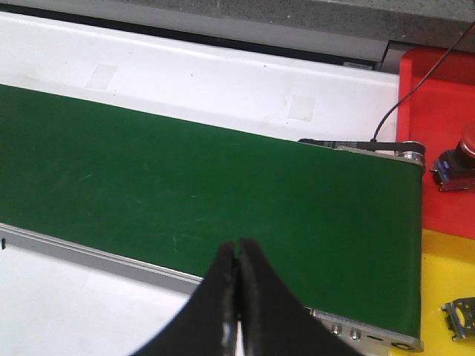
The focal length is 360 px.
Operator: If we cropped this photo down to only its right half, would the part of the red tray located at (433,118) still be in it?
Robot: yes
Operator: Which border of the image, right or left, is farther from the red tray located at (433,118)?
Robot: left
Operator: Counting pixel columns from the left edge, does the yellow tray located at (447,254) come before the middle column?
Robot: no
